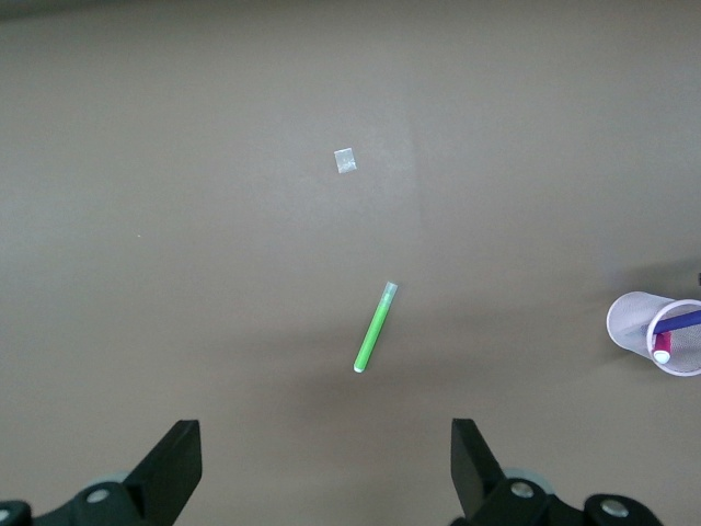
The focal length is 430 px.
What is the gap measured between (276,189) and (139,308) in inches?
10.11

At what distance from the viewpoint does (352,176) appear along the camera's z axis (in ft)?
1.867

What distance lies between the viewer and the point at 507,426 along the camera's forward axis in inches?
23.32

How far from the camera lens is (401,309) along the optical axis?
583 millimetres

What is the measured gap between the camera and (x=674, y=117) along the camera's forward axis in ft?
1.802

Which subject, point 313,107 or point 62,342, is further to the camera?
point 62,342

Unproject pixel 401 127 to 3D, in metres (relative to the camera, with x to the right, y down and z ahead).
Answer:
(0.063, -0.185, 0.561)

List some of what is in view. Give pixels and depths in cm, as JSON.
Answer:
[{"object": "holder", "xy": [662, 332], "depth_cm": 50.2}, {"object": "green pen", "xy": [374, 327], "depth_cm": 57.8}]

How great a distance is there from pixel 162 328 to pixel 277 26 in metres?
0.438

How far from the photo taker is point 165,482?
0.123 metres

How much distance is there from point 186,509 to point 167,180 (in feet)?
1.561

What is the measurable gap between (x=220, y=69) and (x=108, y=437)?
0.544 meters

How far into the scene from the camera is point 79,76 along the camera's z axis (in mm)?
568

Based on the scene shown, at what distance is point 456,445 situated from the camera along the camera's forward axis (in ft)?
0.458

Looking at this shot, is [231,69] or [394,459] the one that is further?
[394,459]

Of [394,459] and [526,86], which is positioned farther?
[394,459]

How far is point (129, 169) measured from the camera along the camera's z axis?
577mm

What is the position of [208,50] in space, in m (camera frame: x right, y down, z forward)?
(-0.193, -0.288, 0.560)
